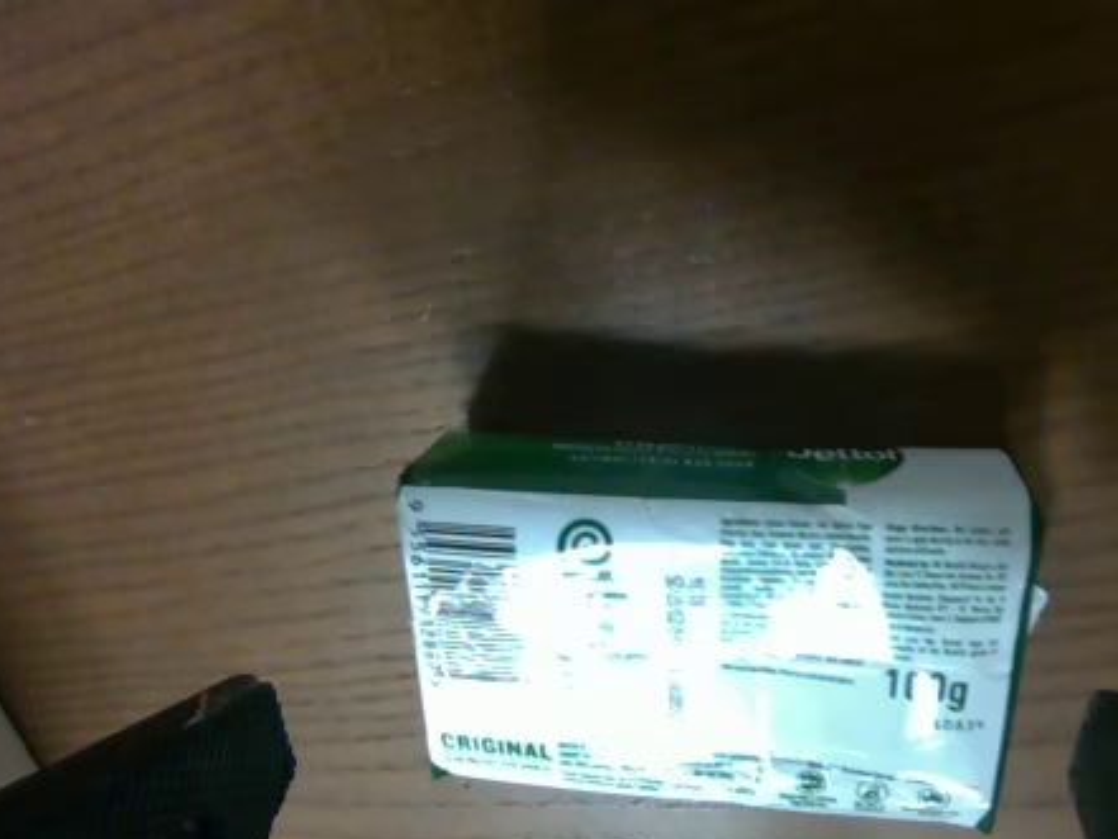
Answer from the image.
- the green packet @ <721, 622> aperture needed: 53 mm
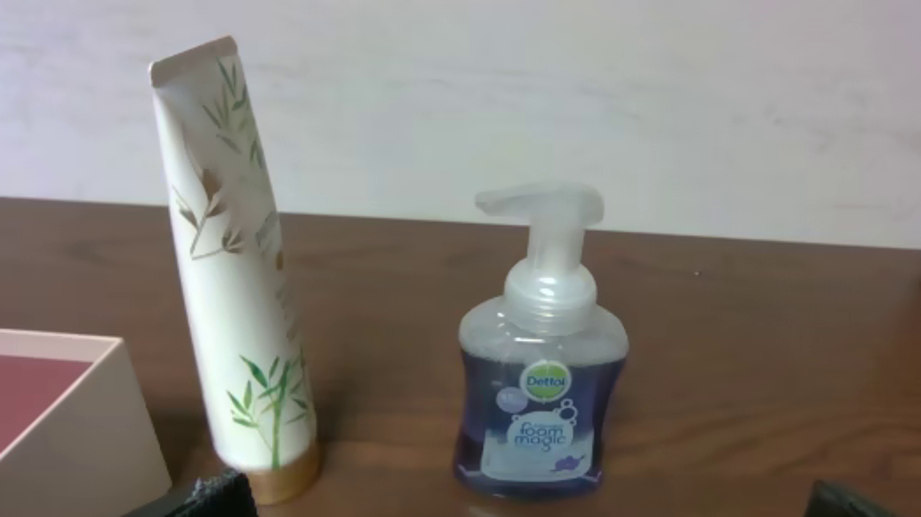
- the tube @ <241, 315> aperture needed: 41 mm
